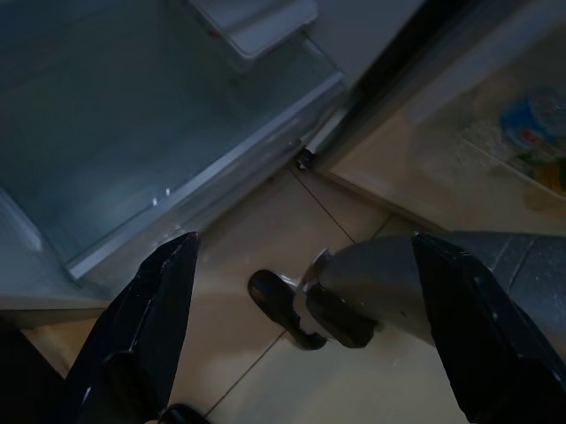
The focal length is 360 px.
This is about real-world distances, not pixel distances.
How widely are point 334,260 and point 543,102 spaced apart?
286mm

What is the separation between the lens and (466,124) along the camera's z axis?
0.449 meters

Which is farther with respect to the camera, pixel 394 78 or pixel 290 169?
pixel 290 169

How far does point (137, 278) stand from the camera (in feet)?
0.269

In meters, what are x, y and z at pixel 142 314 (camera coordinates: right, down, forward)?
(-0.029, 0.021, 0.072)

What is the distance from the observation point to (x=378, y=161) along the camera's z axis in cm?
60.5

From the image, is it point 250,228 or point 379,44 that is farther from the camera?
point 250,228

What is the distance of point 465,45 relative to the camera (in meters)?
0.382

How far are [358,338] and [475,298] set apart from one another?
347 mm

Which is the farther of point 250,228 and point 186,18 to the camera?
point 250,228

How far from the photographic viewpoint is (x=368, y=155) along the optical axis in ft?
1.985

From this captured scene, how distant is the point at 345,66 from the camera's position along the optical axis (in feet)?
1.643

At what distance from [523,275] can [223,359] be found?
0.553 meters

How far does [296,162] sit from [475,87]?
0.404 m

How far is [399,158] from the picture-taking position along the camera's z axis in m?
0.564

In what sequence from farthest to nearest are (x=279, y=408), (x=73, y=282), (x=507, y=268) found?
(x=279, y=408) → (x=73, y=282) → (x=507, y=268)

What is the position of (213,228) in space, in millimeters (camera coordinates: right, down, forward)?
(-134, 32, 677)

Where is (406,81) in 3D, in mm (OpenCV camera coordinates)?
(159, -168, 452)

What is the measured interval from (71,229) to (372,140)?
1.637ft

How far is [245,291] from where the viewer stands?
679 mm

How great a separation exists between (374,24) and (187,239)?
43.2 centimetres

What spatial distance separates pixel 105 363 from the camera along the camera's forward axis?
64 mm

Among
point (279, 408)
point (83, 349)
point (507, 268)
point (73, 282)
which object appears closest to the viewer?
point (83, 349)
